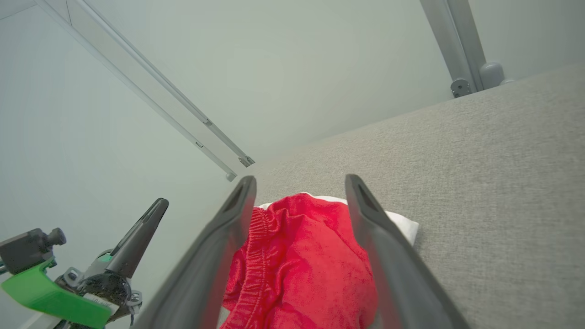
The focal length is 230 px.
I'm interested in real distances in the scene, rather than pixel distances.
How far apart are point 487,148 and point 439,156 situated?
0.129ft

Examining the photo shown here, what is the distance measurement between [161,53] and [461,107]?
1.068 metres

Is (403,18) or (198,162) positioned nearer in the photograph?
(403,18)

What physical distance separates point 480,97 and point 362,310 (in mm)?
276

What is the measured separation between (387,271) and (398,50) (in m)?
0.576

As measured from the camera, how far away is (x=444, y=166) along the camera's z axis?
8.35 inches

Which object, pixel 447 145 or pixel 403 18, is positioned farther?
pixel 403 18

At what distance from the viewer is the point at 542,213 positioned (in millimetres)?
136

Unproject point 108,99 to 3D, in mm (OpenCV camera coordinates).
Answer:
(-725, -255, 877)

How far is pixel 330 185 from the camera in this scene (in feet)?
1.008

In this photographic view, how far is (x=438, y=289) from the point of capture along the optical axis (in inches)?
2.21

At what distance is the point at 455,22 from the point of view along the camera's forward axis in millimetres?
427

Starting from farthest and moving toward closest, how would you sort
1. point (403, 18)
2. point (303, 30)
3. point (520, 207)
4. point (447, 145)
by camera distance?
point (303, 30)
point (403, 18)
point (447, 145)
point (520, 207)

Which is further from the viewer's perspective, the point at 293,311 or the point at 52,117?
the point at 52,117

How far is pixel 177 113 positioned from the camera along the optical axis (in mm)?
1085

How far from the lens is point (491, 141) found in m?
0.200

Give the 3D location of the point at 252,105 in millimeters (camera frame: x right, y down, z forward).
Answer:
(-152, -231, 895)

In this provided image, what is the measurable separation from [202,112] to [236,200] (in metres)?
1.124

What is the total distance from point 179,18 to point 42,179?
0.720m

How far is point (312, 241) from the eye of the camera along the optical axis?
0.181 meters

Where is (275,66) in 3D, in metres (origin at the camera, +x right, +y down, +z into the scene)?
(-0.047, -0.305, 0.705)

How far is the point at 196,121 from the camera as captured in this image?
3.728 ft

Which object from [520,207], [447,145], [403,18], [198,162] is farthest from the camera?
[198,162]
